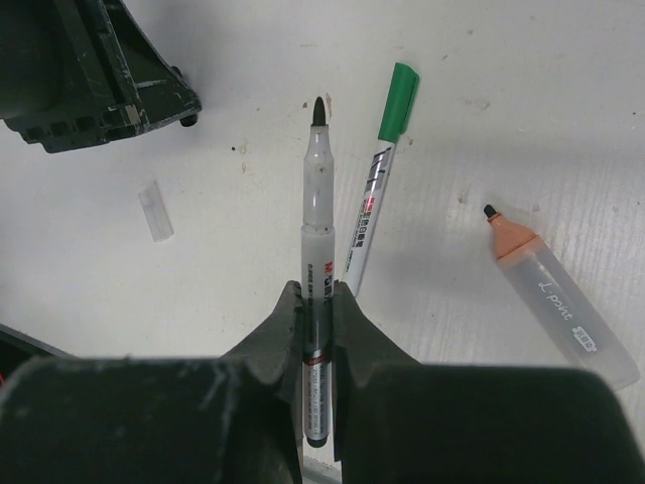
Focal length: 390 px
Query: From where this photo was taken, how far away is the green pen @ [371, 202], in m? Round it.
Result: 0.22
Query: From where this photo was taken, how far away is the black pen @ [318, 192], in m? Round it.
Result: 0.11
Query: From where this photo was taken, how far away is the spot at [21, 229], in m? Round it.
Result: 0.38
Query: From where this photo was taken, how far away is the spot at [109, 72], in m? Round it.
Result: 0.19
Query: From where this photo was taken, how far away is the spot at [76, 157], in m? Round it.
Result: 0.34
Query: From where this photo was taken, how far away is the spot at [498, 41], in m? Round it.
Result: 0.20
